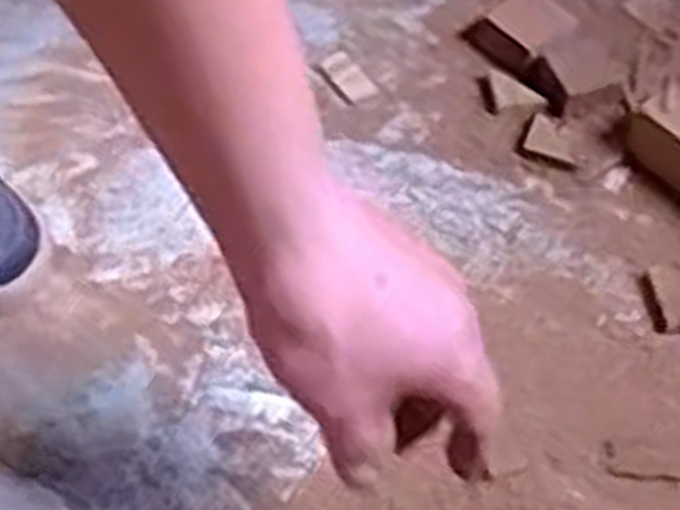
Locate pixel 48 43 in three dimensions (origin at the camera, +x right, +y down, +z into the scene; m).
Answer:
(-0.172, -0.125, 0.763)

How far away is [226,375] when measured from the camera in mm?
639

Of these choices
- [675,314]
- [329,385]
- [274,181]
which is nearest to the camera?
[274,181]

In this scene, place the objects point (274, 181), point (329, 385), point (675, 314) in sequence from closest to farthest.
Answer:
point (274, 181)
point (329, 385)
point (675, 314)

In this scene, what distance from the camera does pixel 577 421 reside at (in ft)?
2.11

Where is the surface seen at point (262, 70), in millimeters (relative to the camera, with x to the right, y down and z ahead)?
(-21, -51, 355)

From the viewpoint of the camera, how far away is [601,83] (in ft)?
2.46

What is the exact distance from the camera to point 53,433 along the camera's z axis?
616mm

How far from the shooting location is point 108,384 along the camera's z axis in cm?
63.4

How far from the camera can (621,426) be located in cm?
64.0

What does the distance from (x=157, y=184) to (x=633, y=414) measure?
0.916 ft

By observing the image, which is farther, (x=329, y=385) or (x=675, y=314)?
(x=675, y=314)

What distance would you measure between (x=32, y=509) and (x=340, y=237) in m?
0.26

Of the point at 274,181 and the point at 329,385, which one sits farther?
the point at 329,385

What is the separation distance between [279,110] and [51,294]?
12.97 inches

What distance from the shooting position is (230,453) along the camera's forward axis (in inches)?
24.16

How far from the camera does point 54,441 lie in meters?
0.61

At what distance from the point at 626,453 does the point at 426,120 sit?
0.23 meters

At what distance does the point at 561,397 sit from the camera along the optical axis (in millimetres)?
651

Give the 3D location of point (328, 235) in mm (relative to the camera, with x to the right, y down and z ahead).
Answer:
(-4, -6, 404)

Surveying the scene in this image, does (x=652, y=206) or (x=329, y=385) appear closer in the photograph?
(x=329, y=385)

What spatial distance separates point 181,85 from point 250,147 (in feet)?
0.09

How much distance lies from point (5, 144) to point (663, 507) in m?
0.40
